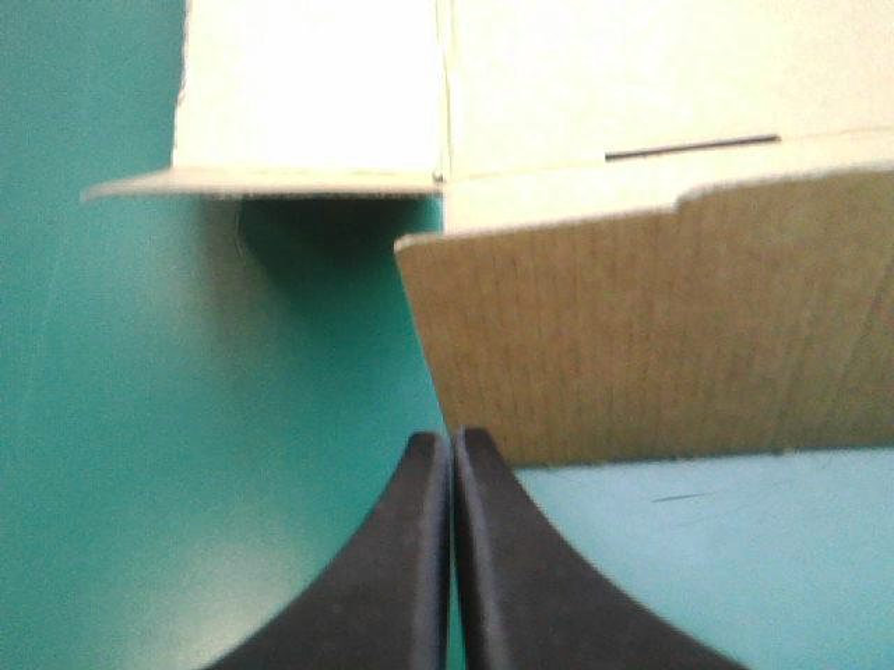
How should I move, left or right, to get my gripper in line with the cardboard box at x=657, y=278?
right

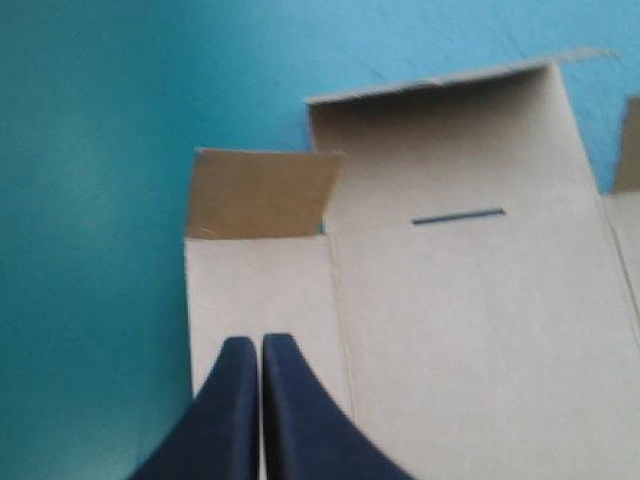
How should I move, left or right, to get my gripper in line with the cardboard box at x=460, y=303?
right

